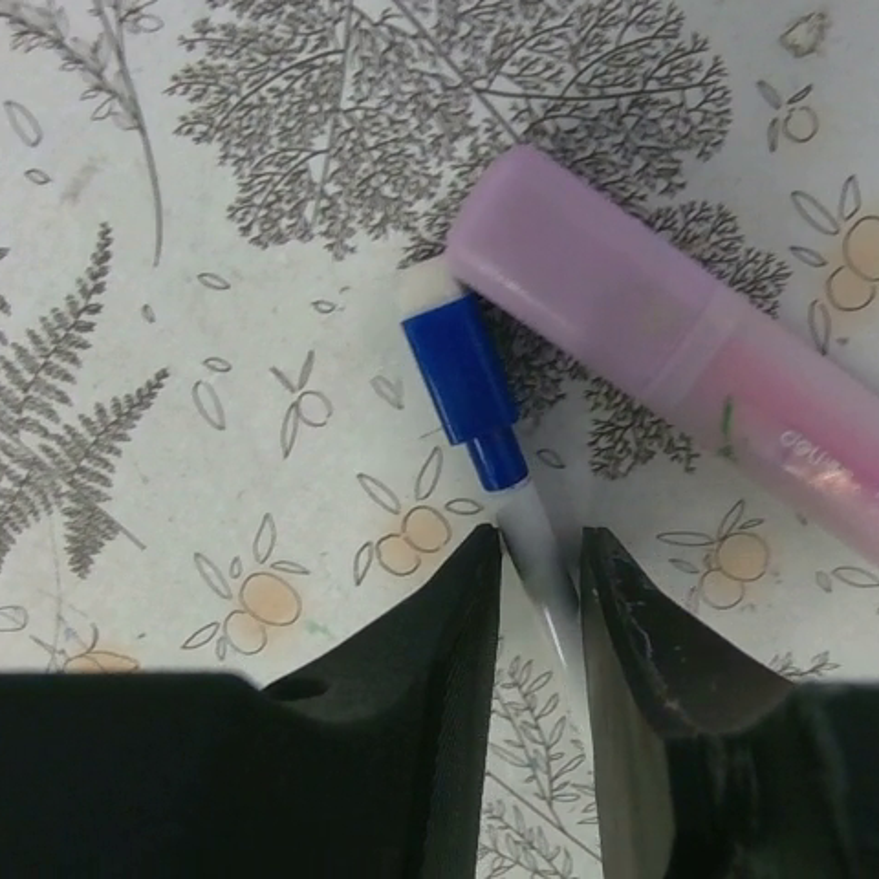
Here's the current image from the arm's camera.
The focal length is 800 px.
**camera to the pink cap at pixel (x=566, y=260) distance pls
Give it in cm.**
12.3 cm

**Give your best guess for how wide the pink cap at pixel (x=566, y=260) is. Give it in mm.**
23 mm

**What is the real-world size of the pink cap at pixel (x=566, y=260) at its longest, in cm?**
4.4 cm

